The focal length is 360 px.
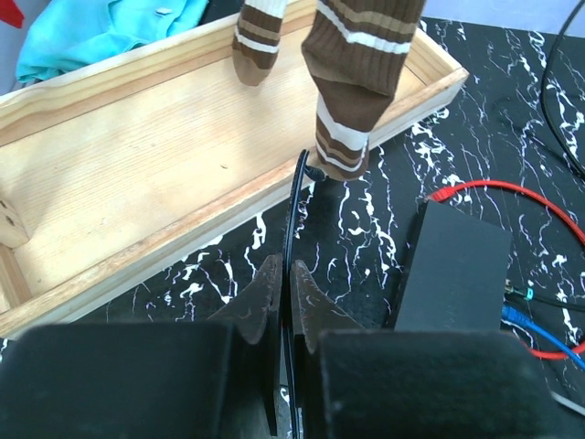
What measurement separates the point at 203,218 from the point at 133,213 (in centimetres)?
9.5

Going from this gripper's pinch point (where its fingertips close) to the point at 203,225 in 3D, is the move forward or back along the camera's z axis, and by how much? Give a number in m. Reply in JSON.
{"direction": "forward", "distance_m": 0.184}

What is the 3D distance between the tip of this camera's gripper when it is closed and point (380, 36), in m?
0.159

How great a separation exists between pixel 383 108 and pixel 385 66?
0.031 m

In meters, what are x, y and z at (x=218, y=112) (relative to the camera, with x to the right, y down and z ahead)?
(-0.093, -0.136, 0.442)

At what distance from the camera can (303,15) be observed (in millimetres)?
507

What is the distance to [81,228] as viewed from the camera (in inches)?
14.18

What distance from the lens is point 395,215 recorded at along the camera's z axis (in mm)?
414

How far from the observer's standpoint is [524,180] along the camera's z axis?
17.99 inches

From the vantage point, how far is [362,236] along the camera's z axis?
398mm

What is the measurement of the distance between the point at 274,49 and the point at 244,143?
0.109m

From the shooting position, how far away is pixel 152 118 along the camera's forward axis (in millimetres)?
427

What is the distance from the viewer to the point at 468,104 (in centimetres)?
50.3

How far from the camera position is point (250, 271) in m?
0.367

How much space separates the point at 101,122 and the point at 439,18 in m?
0.539

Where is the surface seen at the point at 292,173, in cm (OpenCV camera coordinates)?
(-0.2, -5.0, 36.3)

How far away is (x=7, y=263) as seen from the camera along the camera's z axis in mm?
318

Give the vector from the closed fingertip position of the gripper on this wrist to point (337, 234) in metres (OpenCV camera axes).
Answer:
(0.050, -0.006, 0.246)

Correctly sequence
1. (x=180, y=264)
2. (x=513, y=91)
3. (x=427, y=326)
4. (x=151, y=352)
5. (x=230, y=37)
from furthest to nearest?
(x=513, y=91) → (x=230, y=37) → (x=180, y=264) → (x=427, y=326) → (x=151, y=352)

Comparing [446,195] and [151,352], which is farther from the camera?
[446,195]

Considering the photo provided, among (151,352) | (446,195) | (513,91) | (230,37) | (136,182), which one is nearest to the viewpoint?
(151,352)

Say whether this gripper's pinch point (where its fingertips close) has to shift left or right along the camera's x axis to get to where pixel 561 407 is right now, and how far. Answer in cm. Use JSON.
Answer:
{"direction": "right", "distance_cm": 2.5}

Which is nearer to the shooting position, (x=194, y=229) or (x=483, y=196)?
(x=194, y=229)

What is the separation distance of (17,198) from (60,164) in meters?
0.054

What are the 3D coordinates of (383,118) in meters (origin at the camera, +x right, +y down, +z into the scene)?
(0.101, -0.118, 0.403)

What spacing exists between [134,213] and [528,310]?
0.435m

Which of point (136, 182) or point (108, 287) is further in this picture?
point (136, 182)
